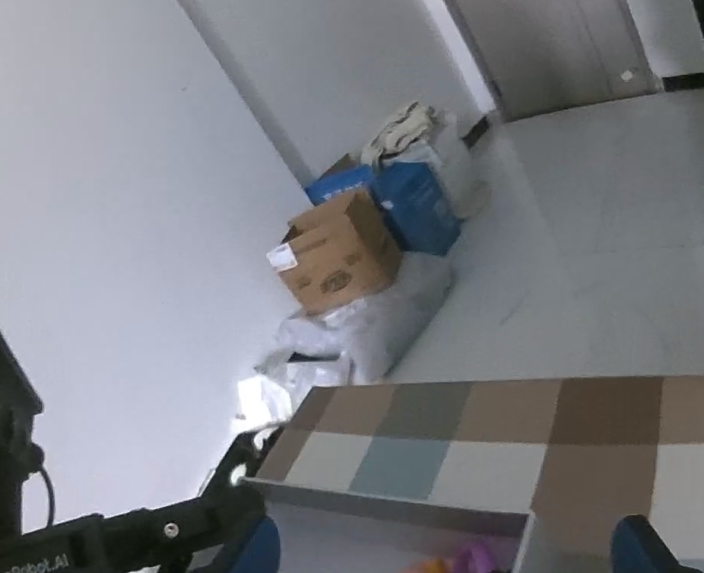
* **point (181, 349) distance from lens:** 42.7 in
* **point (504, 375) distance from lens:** 35.2 in
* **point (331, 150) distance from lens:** 61.3 in
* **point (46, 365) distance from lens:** 33.6 in
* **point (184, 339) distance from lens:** 43.1 in
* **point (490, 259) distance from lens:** 50.5 in
